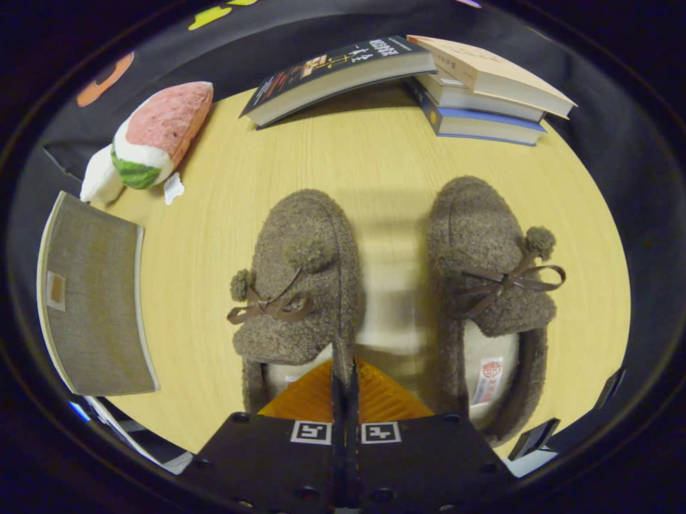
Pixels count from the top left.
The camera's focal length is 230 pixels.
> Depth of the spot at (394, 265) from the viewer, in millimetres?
Looks like 190 mm.
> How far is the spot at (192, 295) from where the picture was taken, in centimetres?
I'd estimate 21.2 cm.
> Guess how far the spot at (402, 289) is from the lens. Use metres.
Close to 0.182 m.
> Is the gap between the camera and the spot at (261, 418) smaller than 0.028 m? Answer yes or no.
No.
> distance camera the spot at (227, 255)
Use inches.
I'd say 8.6 in.
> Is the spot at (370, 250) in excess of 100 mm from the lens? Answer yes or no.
Yes.
